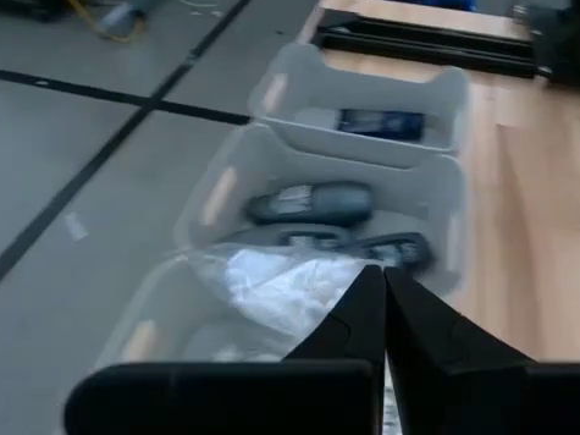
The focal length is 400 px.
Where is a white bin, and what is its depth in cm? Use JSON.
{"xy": [302, 87], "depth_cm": 45.0}
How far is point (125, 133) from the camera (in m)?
1.682
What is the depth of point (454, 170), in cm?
31.9
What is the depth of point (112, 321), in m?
1.163
